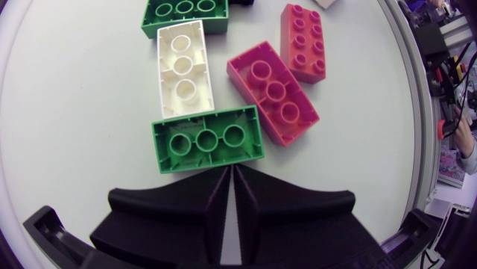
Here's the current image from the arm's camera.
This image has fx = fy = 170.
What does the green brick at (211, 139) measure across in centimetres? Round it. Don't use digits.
three centimetres
